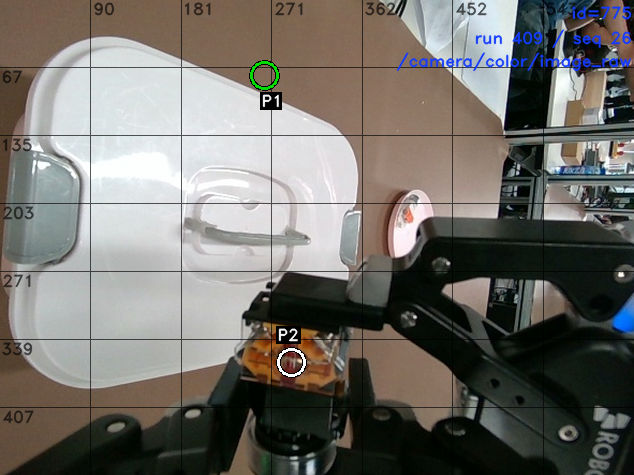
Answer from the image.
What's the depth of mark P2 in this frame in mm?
The z-distance from the camera to mark P2 is 129 mm.
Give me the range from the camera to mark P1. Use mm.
The distance between the lens and mark P1 is 557 mm.
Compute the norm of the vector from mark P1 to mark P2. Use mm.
Measured in 3D, the distance from mark P1 to mark P2 is 503 mm.
